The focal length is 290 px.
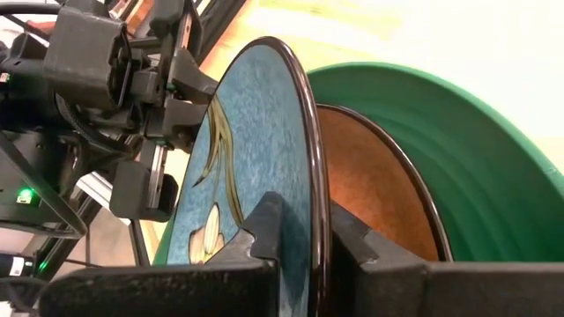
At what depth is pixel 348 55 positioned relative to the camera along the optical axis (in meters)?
0.221

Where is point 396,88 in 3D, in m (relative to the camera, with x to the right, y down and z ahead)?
(0.057, -0.034, 0.141)

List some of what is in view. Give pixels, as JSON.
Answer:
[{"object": "green plate", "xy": [458, 150]}]

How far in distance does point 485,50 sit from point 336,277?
0.509 ft

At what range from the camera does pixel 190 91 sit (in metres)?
0.213

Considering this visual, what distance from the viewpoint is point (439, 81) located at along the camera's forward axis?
126mm

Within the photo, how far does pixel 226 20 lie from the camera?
38.7 cm

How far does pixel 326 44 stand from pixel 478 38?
0.113m

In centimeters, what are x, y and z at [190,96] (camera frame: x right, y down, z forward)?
(-6.8, -4.6, 21.7)

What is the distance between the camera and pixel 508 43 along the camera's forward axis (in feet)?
0.491

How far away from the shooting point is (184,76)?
0.677 ft

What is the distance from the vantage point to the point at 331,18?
252 mm

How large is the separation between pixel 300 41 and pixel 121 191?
196 millimetres

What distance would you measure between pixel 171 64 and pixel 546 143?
8.57 inches

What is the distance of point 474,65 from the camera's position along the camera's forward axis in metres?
0.156

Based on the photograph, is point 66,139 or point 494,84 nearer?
point 494,84
